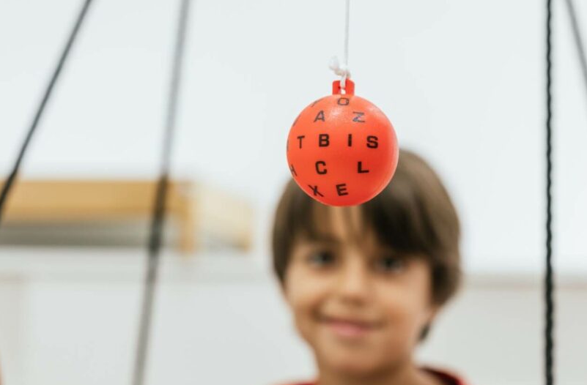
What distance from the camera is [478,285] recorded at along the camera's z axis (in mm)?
1219

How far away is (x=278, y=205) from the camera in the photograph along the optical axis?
0.83m

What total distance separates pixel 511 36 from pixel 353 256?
1.02m

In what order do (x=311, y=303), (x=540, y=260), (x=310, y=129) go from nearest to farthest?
1. (x=310, y=129)
2. (x=311, y=303)
3. (x=540, y=260)

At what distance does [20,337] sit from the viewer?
1311 mm

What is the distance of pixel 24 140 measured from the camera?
57cm

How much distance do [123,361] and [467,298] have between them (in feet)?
1.73

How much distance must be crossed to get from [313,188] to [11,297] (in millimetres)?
1021

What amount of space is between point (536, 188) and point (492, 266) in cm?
38

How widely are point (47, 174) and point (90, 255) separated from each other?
526 mm

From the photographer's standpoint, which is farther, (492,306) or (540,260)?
(540,260)

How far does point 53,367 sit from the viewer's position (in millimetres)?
1288

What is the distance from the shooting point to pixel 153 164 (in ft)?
5.86

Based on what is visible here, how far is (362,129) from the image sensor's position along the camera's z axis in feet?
1.34

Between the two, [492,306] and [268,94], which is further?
[268,94]

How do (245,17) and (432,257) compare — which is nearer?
(432,257)

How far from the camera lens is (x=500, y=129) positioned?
162 cm

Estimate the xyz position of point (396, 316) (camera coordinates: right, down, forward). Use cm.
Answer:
(9, 11, 75)

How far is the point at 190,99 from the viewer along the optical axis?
70.2 inches

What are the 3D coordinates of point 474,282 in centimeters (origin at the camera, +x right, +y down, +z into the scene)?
(26, 13, 121)

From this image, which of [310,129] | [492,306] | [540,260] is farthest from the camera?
[540,260]

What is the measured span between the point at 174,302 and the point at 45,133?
0.70 metres

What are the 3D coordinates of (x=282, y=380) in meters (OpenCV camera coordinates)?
(-0.02, 0.28, 1.24)
